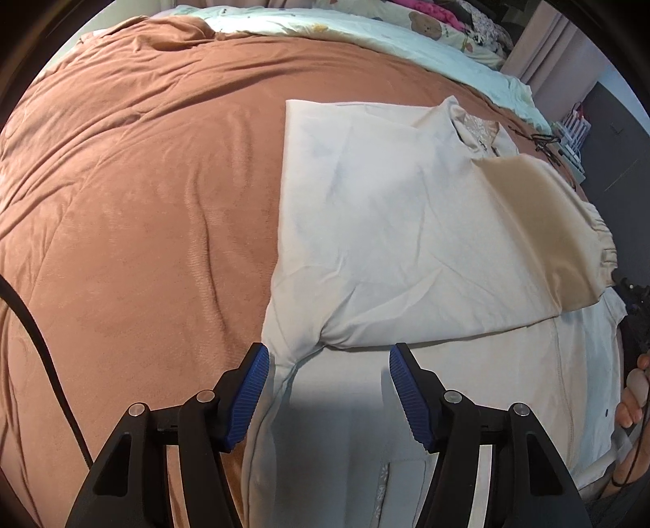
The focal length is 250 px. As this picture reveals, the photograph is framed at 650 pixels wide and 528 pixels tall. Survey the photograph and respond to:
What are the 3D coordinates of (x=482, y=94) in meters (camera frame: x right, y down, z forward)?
(0.472, -0.571, 0.488)

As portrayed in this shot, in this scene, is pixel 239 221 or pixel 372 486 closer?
pixel 372 486

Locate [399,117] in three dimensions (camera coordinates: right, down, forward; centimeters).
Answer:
(9.8, -22.4, 27.9)

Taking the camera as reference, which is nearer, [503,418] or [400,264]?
[503,418]

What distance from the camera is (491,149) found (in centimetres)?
32.7

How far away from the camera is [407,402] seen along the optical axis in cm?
8.7

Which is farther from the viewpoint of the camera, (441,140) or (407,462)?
(441,140)

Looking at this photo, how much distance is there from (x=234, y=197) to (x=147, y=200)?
0.08 m

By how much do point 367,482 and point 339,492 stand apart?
18 mm

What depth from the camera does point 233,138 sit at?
0.21 m

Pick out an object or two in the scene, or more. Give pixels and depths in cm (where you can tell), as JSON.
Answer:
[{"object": "sleeve", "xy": [540, 228]}, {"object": "brown bedspread", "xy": [134, 195], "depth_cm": 16.6}, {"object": "pale jacket", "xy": [366, 211], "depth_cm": 18.7}]

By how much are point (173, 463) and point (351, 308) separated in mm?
151

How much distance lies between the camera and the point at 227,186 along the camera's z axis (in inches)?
7.35

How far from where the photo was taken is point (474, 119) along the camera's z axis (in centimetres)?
35.5

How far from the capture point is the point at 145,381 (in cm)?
11.7

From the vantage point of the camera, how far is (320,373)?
14.0 centimetres

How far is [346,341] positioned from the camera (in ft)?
0.45

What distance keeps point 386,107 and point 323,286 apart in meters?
0.30
